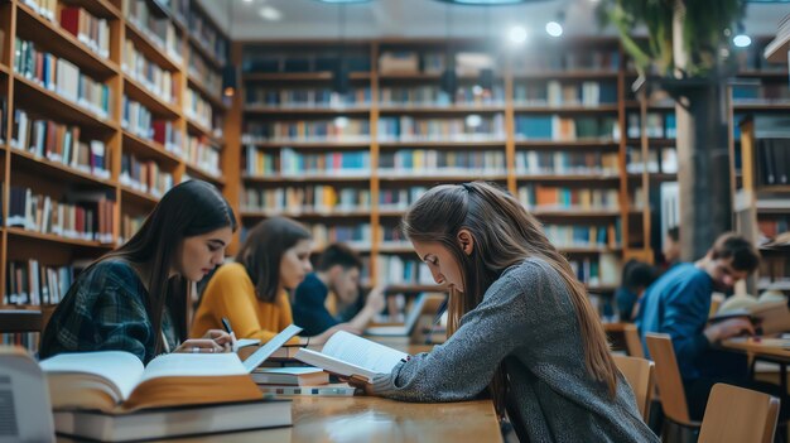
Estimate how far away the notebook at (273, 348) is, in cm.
145.4
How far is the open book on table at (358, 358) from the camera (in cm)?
170.8
